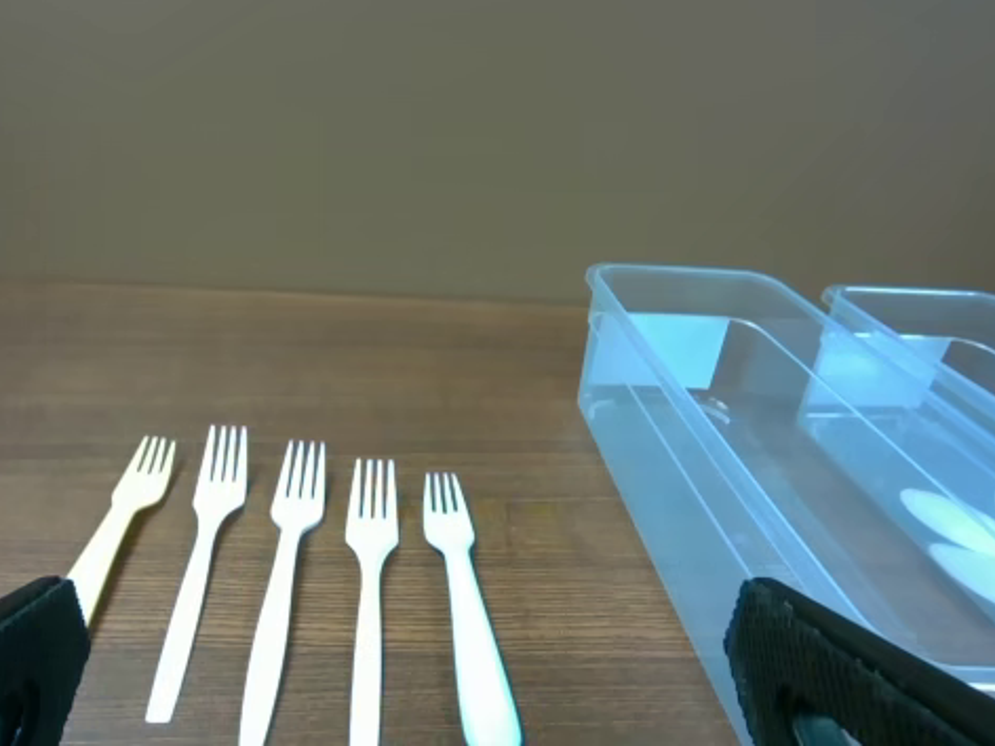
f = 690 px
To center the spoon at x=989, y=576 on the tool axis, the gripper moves 298 mm to the right and 178 mm down.
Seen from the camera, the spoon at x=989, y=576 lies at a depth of 349 mm.
